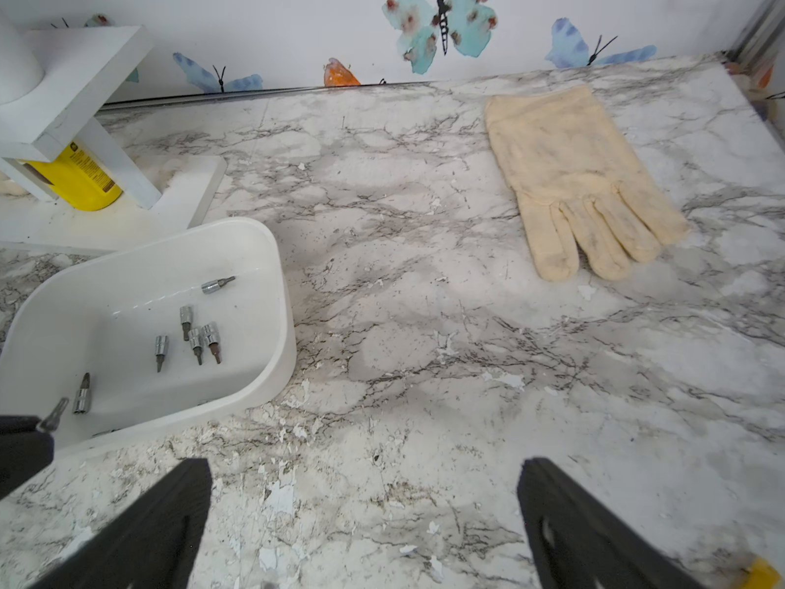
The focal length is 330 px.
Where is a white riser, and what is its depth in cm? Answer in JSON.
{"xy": [62, 227], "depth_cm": 40.8}
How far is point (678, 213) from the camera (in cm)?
29.9
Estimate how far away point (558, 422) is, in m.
0.252
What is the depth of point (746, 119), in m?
0.353
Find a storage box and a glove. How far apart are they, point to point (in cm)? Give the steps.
Storage box: at (112, 326), depth ≈ 34.7 cm
Glove: at (570, 179), depth ≈ 33.7 cm
Offset in the image plane ≈ 49.6 cm
Depth offset = 34.7 - 33.7 = 1.0 cm
Straight-line distance = √(offset in the image plane² + depth offset²) = √(49.6² + 1.0²) = 49.6 cm
